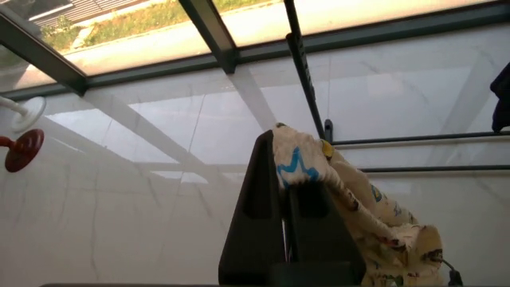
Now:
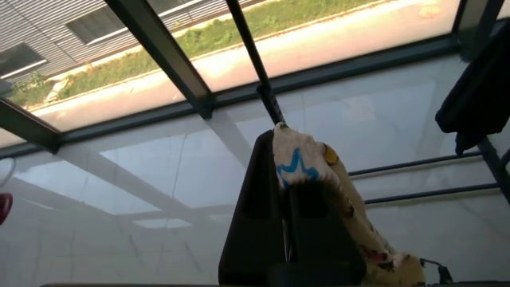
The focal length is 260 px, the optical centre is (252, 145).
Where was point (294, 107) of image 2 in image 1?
[320, 69]
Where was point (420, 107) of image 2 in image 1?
[456, 79]
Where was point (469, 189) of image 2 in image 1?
[495, 168]
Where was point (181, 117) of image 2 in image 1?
[203, 72]
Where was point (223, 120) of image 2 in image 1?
[245, 77]
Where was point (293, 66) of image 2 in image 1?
[324, 26]
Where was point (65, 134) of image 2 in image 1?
[91, 78]
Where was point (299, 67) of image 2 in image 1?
[330, 27]
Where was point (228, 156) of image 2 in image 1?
[247, 114]
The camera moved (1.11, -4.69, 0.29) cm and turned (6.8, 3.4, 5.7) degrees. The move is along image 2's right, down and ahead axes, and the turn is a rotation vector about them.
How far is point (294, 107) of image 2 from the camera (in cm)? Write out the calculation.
Match in image 1: (320, 69)
Lens distortion: small
Without the rotation = (320, 69) rotated by (-6.8, -3.4, -5.7) degrees = (296, 97)
Disparity in y = 97 - 107 = -10 px
Pixels from centre = 97 - 145 = -48 px
Depth = (focal length * move down - pixels from centre * move ahead) / disparity = (260 * (-4.69) - (-48) * 0.29) / (-10) = (-1219.4 - (-13.92)) / (-10) = -1205.48 / (-10) = 120.5 cm
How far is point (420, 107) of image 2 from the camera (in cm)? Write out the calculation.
Match in image 1: (456, 79)
Lens distortion: small
Without the rotation = (456, 79) rotated by (-6.8, -3.4, -5.7) degrees = (422, 95)
Disparity in y = 95 - 107 = -12 px
Pixels from centre = 95 - 145 = -50 px
Depth = (focal length * move down - pixels from centre * move ahead) / disparity = (260 * (-4.69) - (-50) * 0.29) / (-12) = (-1219.4 - (-14.5)) / (-12) = -1204.9 / (-12) = 100.4 cm
